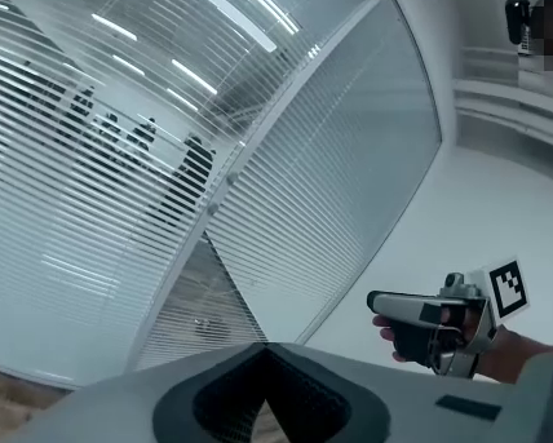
Query: How far from the camera would you say the spot at pixel (150, 302) is? I need it in millimetres.
Result: 598 millimetres
Query: How far from the spot at pixel (247, 147) is the spot at pixel (150, 302)? I need it in millimetres.
Result: 654 millimetres
Query: In this picture, how far from the camera is the spot at pixel (247, 147)? I need it in millimetres.
Result: 618 millimetres
